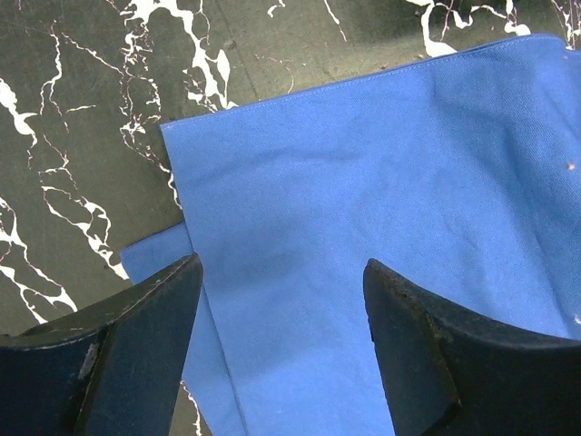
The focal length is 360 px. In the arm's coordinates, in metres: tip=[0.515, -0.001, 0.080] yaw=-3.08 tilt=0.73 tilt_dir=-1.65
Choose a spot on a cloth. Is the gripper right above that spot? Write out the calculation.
Cloth: pixel (430, 167)
Going straight down, the gripper lands at: (268, 237)
Offset right in the picture ≈ 0.095 m
Offset up in the picture ≈ 0.041 m
Picture right, in the arm's axes = (cos(yaw), sin(yaw)) = (cos(-3.08), sin(-3.08)) = (-0.998, -0.062)
Picture up, in the arm's axes = (-sin(yaw), cos(yaw)) = (0.062, -0.998)
Move = offset right * picture right + offset up * picture up = 0.095 * (-0.998, -0.062) + 0.041 * (0.062, -0.998) = (-0.092, -0.047) m
Target = tip + move = (0.515, -0.001) + (-0.092, -0.047) = (0.423, -0.048) m
Length of the move = sqrt((-0.092)^2 + (-0.047)^2) = 0.103 m
Lined up (within 0.02 m)? 0.103 >= 0.02, so no
